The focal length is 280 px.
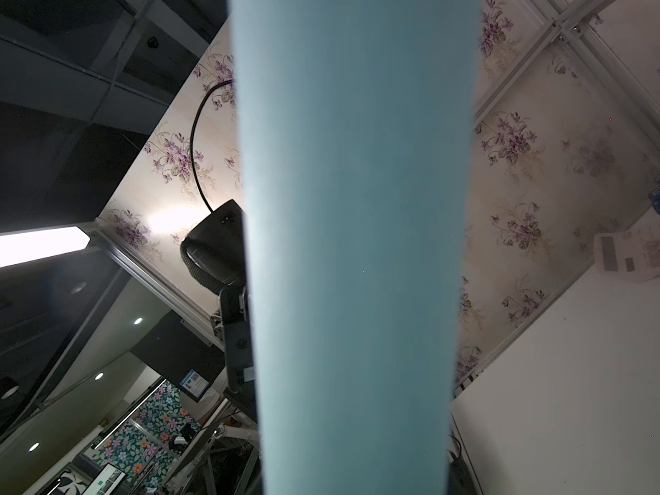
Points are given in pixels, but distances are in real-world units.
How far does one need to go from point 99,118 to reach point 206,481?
10.139 ft

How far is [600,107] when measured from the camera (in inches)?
23.09

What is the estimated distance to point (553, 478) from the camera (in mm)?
391

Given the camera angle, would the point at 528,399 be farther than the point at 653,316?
Yes

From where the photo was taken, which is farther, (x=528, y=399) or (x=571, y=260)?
(x=571, y=260)

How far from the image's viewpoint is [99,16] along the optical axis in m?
2.041

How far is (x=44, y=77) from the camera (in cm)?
188.2

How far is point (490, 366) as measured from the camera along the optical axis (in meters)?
0.624

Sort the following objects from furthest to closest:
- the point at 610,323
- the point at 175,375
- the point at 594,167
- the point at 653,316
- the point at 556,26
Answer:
the point at 175,375 → the point at 594,167 → the point at 556,26 → the point at 610,323 → the point at 653,316

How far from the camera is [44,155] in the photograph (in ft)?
7.969

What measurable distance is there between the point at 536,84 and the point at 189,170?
0.832 metres

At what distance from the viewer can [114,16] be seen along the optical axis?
203.4 centimetres

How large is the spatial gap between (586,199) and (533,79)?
0.291 metres

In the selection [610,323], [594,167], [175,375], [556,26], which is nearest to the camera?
[610,323]

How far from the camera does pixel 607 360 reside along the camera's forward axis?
42.6cm

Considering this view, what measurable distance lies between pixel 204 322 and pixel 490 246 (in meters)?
0.751

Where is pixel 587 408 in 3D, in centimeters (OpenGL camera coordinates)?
(40.0, -23.3, -40.7)

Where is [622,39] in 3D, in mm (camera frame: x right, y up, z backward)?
(571, 380, -504)

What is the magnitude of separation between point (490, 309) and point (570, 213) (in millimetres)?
286

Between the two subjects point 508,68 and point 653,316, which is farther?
point 508,68

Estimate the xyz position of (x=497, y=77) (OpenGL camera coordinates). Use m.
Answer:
(0.378, 0.356, -0.604)

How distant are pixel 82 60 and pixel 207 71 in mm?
2222

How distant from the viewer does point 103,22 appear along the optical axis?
2.047 meters
